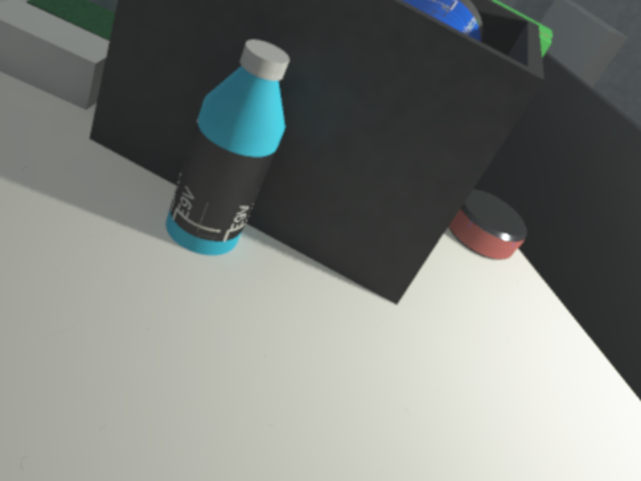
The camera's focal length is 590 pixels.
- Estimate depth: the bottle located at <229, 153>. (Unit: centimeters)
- approx. 40.3cm
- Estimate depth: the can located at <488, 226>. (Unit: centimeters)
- approx. 59.9cm
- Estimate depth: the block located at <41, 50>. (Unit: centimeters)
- approx. 51.8cm
